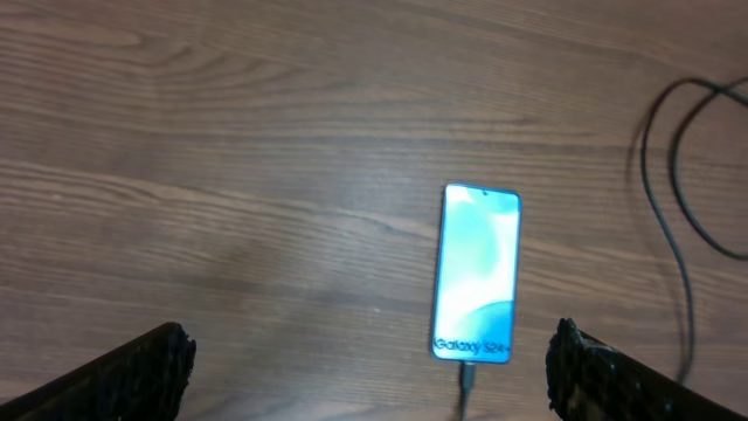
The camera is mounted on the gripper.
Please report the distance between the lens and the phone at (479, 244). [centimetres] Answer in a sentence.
From the lens, the phone at (479, 244) is about 34.8 cm away.
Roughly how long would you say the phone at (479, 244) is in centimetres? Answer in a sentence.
Measured end to end, the phone at (479, 244) is approximately 15.6 cm.
